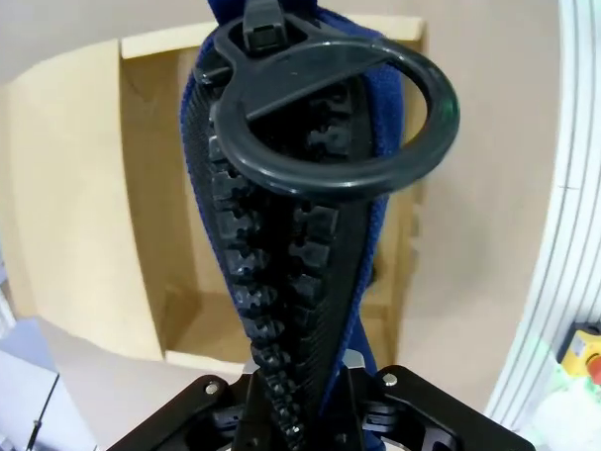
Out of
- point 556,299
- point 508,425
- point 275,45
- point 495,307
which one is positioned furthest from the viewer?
point 508,425

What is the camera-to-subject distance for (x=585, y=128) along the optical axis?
0.34 metres

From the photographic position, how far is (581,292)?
0.42 m

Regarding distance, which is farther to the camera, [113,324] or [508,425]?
[508,425]

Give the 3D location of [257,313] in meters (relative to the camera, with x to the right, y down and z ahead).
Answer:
(-0.009, 0.019, 0.075)

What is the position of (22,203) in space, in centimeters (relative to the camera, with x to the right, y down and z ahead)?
(-25.2, -2.1, 25.4)

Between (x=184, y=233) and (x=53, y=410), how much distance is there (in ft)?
8.83

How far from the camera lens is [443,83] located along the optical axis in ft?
0.21

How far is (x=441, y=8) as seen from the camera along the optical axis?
0.22m

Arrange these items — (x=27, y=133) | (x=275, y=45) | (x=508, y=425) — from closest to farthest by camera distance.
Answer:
(x=275, y=45)
(x=27, y=133)
(x=508, y=425)

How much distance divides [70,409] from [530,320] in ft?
8.61

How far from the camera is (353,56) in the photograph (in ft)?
0.22

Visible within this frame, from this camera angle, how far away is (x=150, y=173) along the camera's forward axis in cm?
24.1

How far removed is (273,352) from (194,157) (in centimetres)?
4.7

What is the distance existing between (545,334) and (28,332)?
229.3cm

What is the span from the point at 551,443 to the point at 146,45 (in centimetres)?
76.4

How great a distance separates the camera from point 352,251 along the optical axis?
2.88 inches

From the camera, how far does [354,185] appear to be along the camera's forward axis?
2.38 inches

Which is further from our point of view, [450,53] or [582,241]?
[582,241]

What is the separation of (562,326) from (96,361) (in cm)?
68.1

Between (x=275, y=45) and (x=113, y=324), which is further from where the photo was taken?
(x=113, y=324)

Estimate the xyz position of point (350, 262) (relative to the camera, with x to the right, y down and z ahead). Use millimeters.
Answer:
(10, 8, 74)

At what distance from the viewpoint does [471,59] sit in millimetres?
234
